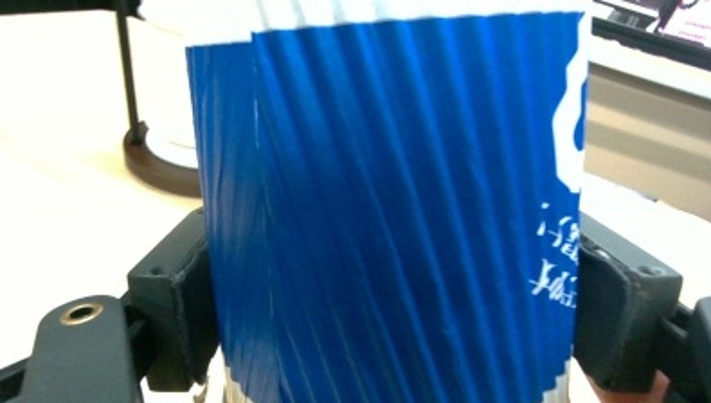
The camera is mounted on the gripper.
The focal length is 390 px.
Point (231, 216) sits 55 millimetres from the camera.
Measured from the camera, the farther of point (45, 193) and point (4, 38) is point (4, 38).
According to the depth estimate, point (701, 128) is 1277 millimetres from the camera.
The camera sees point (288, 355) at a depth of 54 millimetres.
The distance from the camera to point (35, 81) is 323 millimetres.
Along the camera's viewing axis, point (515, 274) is 54 millimetres out.
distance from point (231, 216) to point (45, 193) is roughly 229 millimetres
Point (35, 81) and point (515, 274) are 412 millimetres apart.
